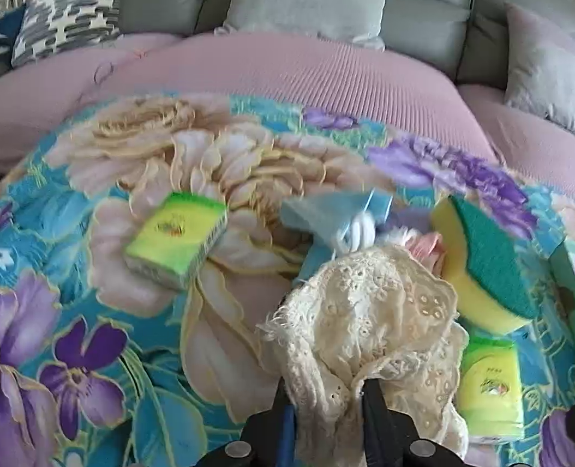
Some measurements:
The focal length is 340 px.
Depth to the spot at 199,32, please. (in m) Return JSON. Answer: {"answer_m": 0.909}
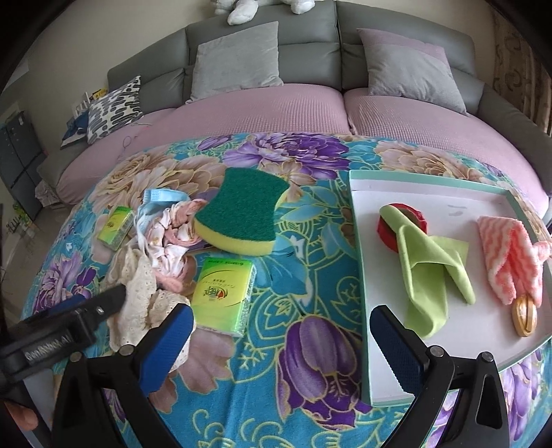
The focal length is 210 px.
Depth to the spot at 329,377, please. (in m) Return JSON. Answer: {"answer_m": 0.135}
